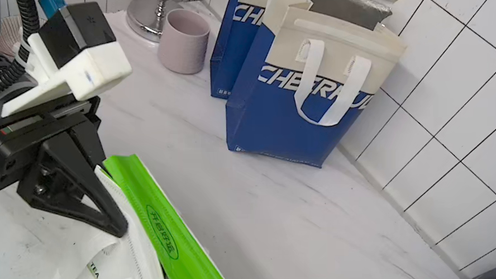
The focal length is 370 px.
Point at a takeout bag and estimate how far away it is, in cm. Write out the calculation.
Location: (320, 64)
Edge pixels: (282, 158), (338, 18)
Apparent size = √((338 - 282)² + (158 - 18)²) = 151 px
True size ≈ 24.1 cm
Distance from the camera = focal length × true size / apparent size = 370 × 24.1 / 151 = 59.1 cm
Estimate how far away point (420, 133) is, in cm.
68.6
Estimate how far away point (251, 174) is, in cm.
67.2
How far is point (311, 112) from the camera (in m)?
0.610
